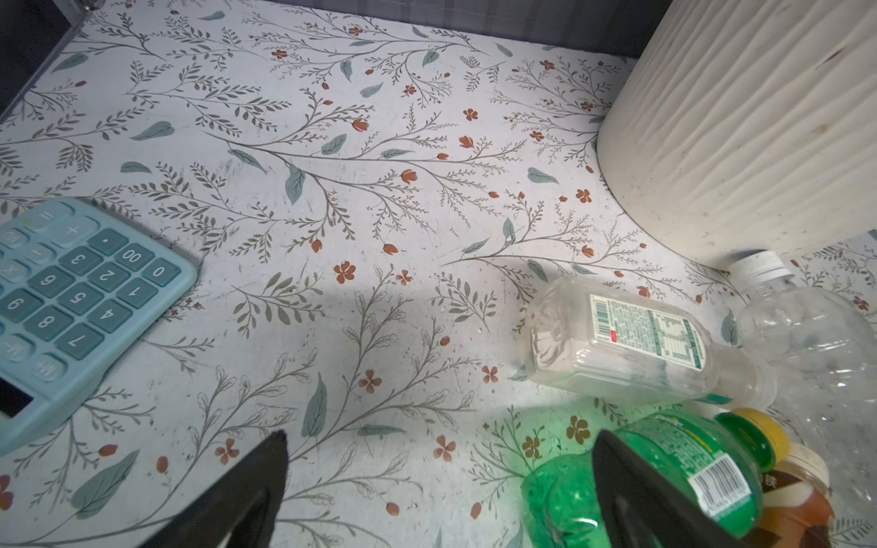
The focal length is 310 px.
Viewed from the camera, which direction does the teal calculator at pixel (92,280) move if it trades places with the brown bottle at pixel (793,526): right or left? right
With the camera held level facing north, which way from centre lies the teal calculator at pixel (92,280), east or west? west
